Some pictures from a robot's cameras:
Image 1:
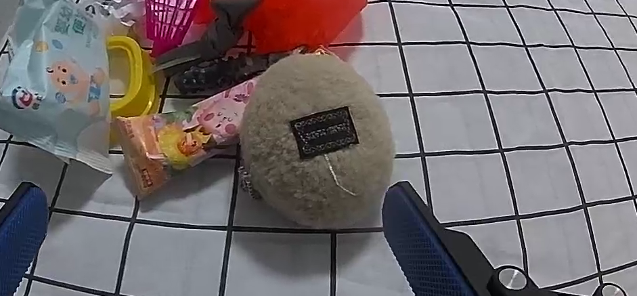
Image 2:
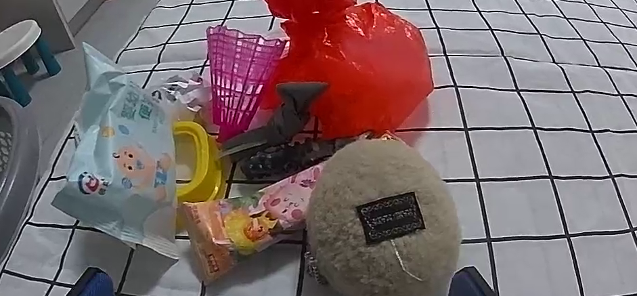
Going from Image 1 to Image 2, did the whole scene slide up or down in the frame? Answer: down
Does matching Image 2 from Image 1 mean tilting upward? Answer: yes
